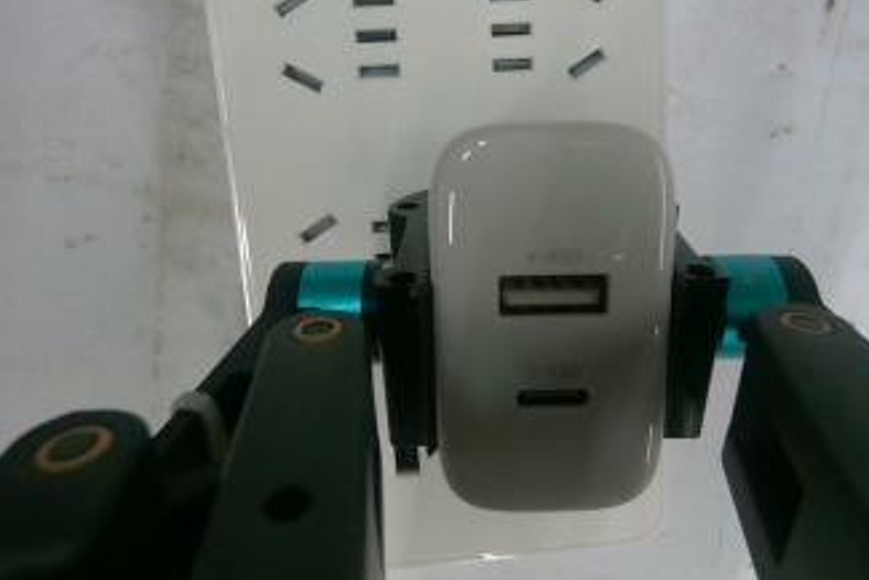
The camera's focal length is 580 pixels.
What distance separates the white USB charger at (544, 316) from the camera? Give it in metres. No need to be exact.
Around 0.09m.
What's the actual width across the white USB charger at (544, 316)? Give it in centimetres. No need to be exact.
Around 3cm.
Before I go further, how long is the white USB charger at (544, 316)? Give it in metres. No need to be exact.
Around 0.06m.
